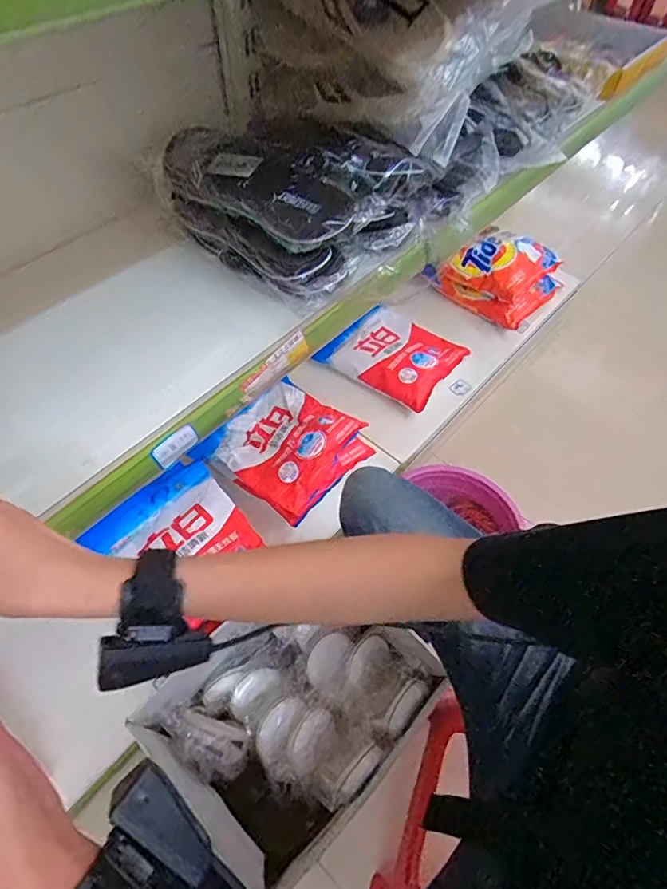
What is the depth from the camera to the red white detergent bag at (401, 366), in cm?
116.3
